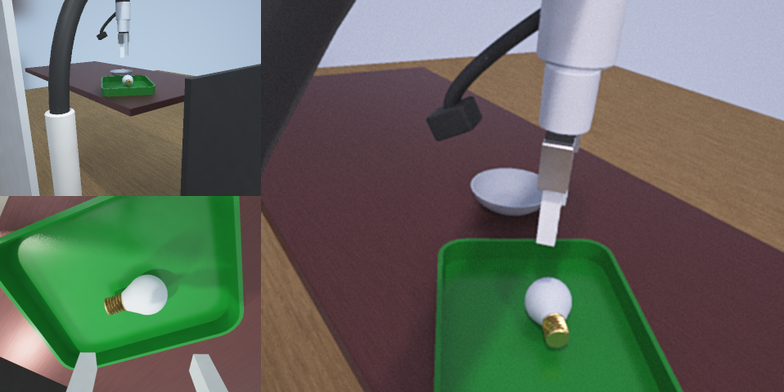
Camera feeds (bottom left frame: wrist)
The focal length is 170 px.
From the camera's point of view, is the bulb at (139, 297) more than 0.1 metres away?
yes
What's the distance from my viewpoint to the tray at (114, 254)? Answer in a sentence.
The camera is separated from the tray at (114, 254) by 0.224 metres.
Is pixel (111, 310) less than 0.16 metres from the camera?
no
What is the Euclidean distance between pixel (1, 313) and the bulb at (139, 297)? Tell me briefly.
Straight-line distance, pixel (1, 313) to the bulb at (139, 297): 0.233 metres.
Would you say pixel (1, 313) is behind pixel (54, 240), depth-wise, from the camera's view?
yes
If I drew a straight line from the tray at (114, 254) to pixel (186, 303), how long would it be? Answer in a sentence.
In the real scene, the tray at (114, 254) and pixel (186, 303) are separated by 0.134 metres, point to point.
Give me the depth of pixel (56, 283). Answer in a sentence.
In camera coordinates, pixel (56, 283) has a depth of 0.243 metres.
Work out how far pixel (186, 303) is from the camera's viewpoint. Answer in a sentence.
Pixel (186, 303) is at a depth of 0.261 metres.
